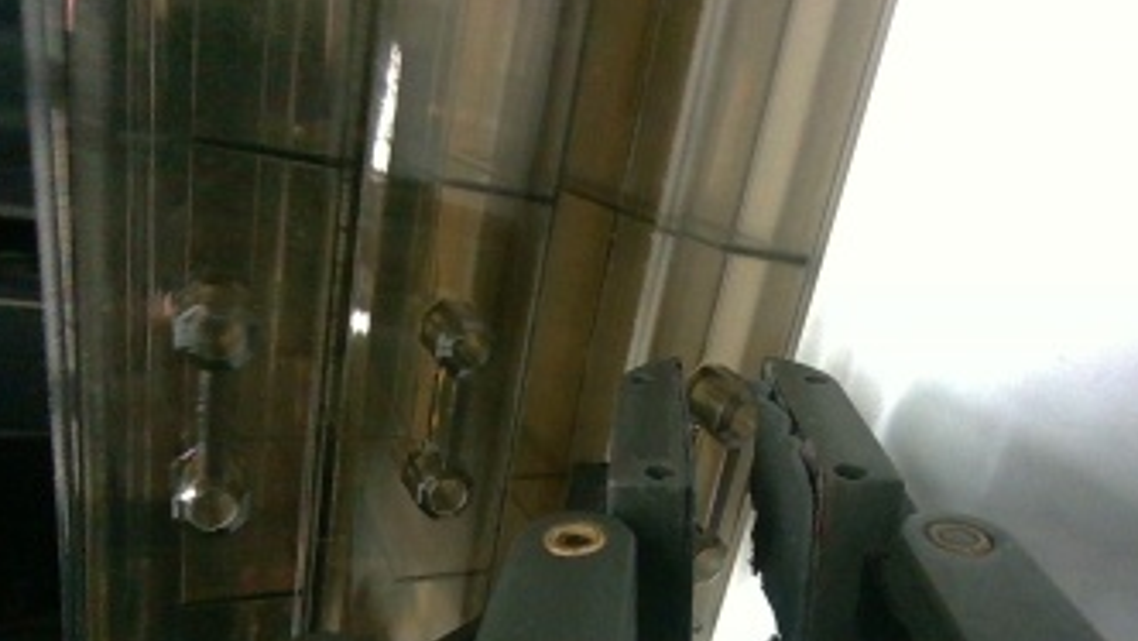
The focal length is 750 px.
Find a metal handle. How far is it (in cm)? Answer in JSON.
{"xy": [450, 327], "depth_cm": 10.0}
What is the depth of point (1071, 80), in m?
0.093
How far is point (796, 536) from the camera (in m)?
0.077
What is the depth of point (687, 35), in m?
0.100
